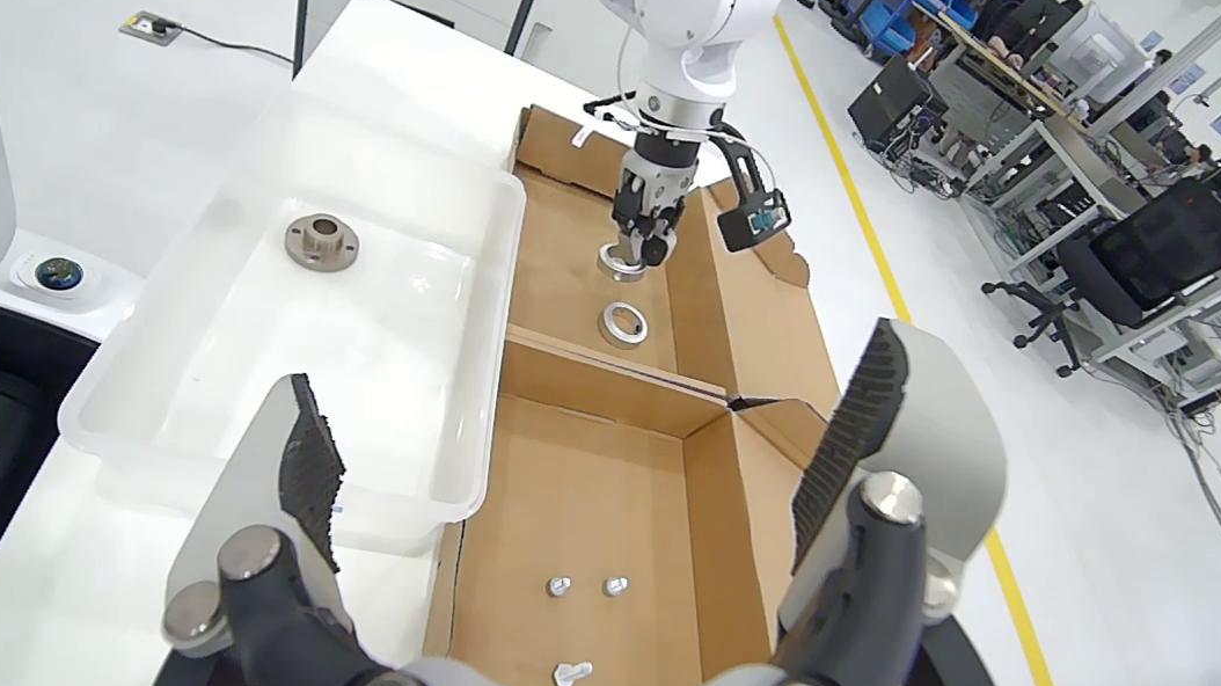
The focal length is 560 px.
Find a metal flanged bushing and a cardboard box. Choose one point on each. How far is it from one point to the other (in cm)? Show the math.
Metal flanged bushing: pixel (320, 242), depth ≈ 43.8 cm
Cardboard box: pixel (628, 472), depth ≈ 47.5 cm
Difference in the image plane ≈ 30.8 cm
Depth difference = 47.5 - 43.8 = 3.7 cm
Distance = √(difference in the image plane² + depth difference²) = √(30.8² + 3.7²) = 31.0 cm
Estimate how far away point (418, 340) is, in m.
0.454
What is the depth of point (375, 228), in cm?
49.8
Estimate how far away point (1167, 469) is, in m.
2.885
